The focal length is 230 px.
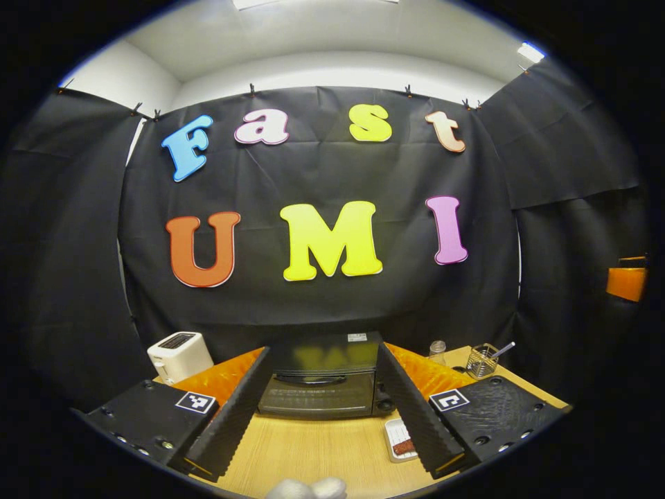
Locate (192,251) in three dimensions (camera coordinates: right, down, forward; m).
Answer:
(-0.482, 0.006, 0.652)

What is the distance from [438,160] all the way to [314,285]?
744 mm

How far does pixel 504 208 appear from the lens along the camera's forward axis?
2.354ft

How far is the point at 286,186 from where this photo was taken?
731 mm

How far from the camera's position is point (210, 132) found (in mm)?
717

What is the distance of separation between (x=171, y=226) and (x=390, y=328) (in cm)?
87.8

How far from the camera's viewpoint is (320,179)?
29.34 inches

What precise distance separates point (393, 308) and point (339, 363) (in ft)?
1.223

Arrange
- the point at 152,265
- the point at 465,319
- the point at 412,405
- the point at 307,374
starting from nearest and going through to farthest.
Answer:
the point at 412,405 → the point at 307,374 → the point at 152,265 → the point at 465,319

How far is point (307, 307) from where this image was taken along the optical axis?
2.198 feet

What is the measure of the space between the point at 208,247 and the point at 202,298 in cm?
19.7

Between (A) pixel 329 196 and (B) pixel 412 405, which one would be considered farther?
(A) pixel 329 196

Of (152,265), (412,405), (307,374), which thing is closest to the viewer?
(412,405)

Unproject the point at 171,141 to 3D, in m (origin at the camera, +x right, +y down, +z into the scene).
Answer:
(-0.703, -0.551, 0.668)

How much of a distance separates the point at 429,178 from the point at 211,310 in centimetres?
95.7

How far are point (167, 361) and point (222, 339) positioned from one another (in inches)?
10.05

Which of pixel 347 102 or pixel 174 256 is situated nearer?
pixel 174 256

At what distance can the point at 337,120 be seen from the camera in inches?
30.36

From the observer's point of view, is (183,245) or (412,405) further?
(183,245)

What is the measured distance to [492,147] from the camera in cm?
74.9

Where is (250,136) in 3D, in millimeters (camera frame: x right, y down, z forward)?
(-323, -518, 734)

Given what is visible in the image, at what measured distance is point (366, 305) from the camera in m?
0.682

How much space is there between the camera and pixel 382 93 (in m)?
0.796
